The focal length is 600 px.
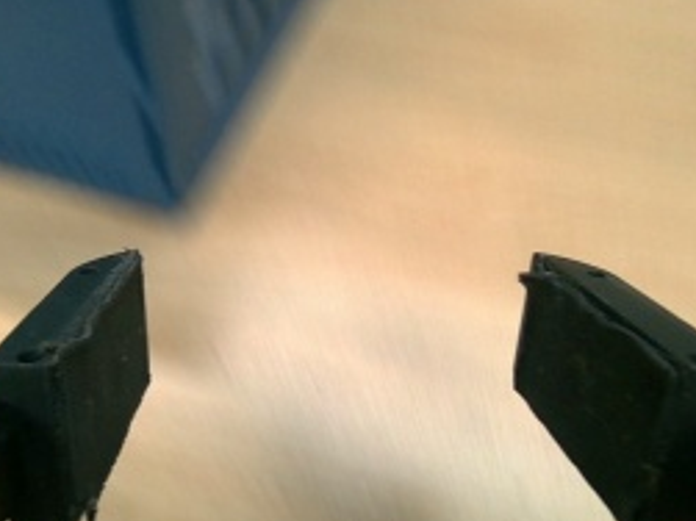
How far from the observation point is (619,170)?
0.623ft

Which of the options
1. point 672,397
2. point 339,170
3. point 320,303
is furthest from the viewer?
point 339,170

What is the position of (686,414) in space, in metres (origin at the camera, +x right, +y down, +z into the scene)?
(0.037, 0.017, 0.070)

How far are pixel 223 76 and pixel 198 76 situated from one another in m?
0.02

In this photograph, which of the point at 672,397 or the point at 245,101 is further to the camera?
the point at 245,101

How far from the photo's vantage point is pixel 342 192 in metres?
0.18

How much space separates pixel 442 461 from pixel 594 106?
0.426 ft

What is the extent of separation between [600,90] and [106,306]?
18.4cm

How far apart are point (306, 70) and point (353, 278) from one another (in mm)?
83

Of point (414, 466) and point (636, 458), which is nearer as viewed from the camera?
point (636, 458)

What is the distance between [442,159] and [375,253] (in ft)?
0.14

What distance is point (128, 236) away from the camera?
16.2cm

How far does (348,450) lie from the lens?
5.35 inches

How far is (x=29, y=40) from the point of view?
0.12 m

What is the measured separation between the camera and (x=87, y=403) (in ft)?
0.23

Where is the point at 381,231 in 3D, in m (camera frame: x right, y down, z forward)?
(0.009, -0.008, 0.170)

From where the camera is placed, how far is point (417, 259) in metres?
0.17

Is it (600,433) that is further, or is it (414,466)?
(414,466)

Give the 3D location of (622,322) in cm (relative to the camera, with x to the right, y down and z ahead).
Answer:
(3.4, 0.8, 8.0)

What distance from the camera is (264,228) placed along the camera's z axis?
16.7 centimetres

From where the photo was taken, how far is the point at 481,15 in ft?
0.74

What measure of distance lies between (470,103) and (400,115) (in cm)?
2.3

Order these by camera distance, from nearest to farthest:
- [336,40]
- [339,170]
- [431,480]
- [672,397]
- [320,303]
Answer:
[672,397], [431,480], [320,303], [339,170], [336,40]
